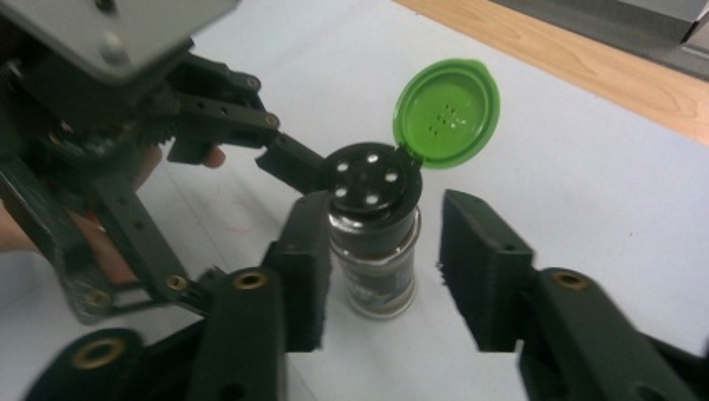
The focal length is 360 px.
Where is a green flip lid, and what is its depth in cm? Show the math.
Location: (447, 112)
Opposite edges: (415, 156), (483, 65)
Apparent size = √((483 − 415)² + (156 − 65)²) = 114 px
Physical size ≈ 3.8 cm
Distance = focal length × physical size ÷ apparent size = 360 × 3.8 ÷ 114 = 12.0 cm
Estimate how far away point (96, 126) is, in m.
0.11
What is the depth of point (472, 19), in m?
0.41
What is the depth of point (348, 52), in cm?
36.1
